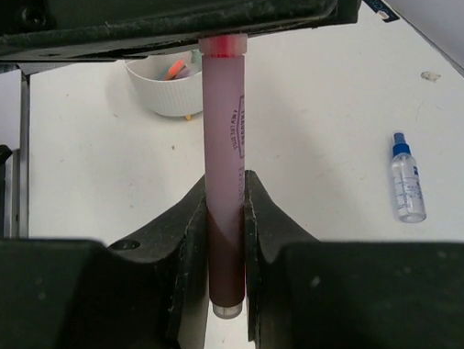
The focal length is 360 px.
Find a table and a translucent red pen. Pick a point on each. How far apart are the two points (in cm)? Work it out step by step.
Table: pixel (319, 133), depth ≈ 53.9 cm
Translucent red pen: pixel (225, 124), depth ≈ 9.7 cm
Difference in the image plane ≈ 11.6 cm
Depth difference = 53.9 - 9.7 = 44.2 cm
Total distance = √(difference in the image plane² + depth difference²) = √(11.6² + 44.2²) = 45.7 cm
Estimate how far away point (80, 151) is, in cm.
53.8
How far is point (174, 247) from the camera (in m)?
0.072
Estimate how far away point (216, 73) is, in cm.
9.4
